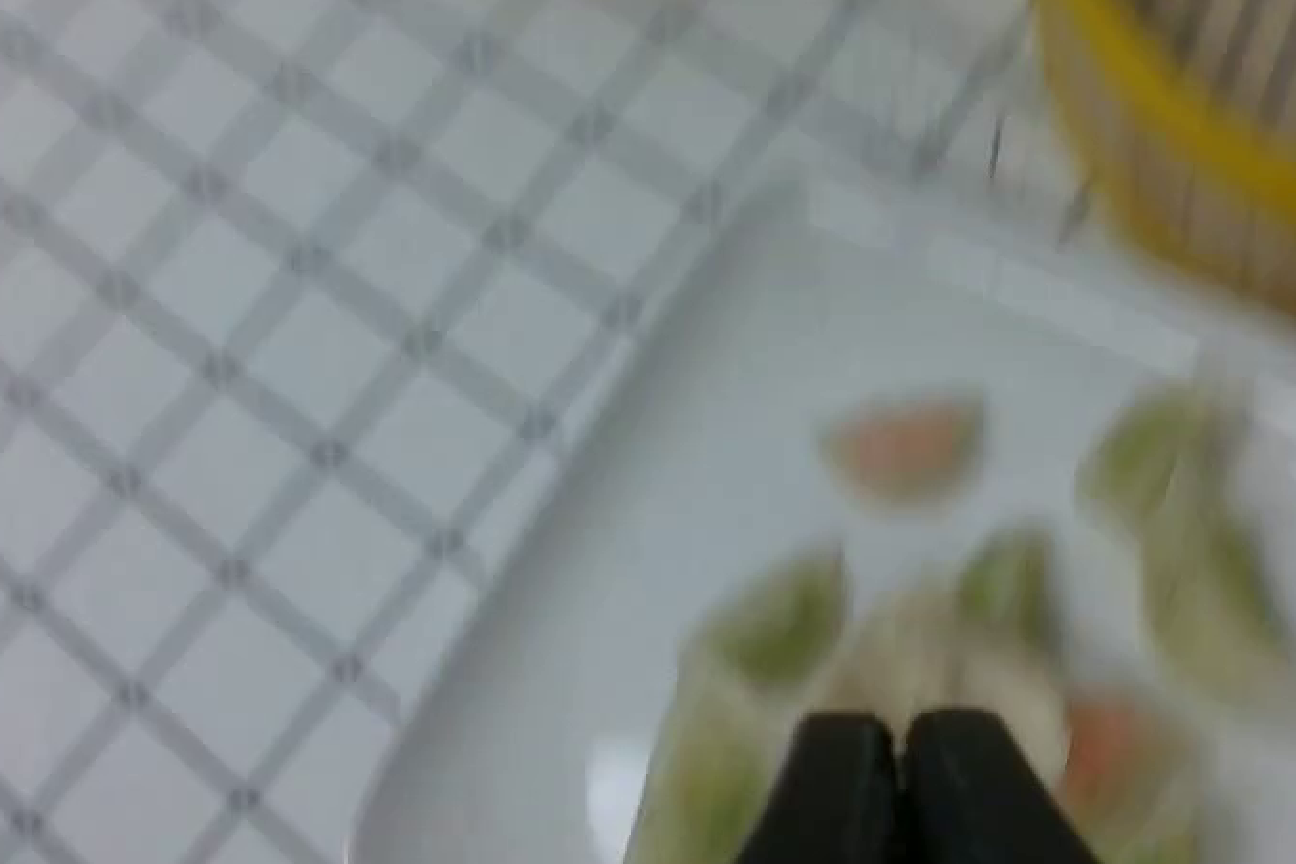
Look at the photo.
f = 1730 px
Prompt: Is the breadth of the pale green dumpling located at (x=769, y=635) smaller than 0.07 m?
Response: yes

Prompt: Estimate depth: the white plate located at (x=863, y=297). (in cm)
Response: 49.7 cm

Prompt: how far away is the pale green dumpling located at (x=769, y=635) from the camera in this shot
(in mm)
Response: 455 mm

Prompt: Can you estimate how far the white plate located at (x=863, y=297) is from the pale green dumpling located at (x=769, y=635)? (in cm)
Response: 10.4 cm

